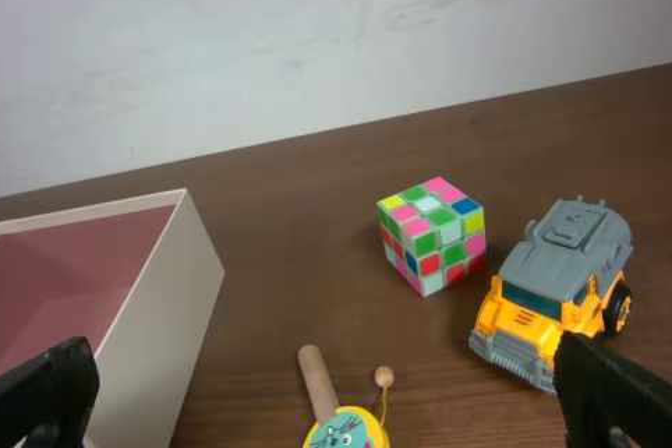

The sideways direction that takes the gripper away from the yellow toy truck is left.
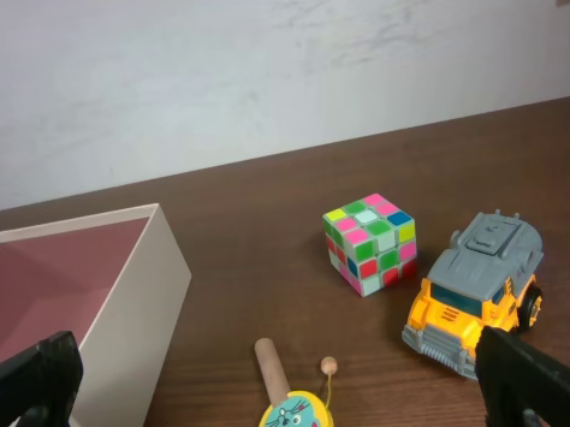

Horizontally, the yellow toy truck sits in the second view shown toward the right.
